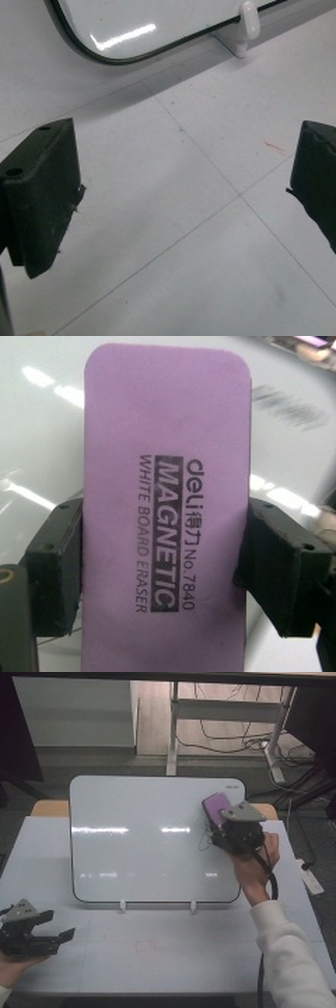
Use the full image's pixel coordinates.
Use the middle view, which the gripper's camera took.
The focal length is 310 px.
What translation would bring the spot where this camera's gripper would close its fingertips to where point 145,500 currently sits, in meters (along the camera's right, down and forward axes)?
(-0.003, -0.007, -0.029)

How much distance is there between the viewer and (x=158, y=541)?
3.37 inches

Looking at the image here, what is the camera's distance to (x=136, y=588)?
0.281 ft

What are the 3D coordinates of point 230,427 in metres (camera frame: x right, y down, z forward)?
(0.017, -0.021, 0.087)

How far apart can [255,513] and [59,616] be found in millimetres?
57

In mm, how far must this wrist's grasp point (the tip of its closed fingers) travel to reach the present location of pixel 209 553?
29

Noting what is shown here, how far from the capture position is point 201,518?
87mm

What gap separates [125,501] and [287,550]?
42 mm

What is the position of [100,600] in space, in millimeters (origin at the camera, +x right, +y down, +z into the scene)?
(-19, 27, 85)

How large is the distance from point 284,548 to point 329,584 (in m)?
0.012

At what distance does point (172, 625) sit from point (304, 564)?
0.040 m

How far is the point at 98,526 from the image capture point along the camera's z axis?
0.272 ft

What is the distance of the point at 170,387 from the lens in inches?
3.31

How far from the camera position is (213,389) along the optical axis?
0.283ft

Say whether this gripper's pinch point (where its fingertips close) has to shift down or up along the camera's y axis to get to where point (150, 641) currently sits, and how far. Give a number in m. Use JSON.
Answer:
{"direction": "down", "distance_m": 0.033}

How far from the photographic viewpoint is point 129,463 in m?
0.082

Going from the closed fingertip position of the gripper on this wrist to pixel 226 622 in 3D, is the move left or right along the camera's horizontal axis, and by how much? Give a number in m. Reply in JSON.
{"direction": "right", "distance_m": 0.020}

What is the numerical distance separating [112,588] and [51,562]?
0.087 ft

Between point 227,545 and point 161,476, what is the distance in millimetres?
28

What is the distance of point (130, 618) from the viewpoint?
0.086m

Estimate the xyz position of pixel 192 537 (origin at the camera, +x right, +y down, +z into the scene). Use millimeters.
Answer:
(7, 9, 87)

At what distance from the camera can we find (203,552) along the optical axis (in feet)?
0.290
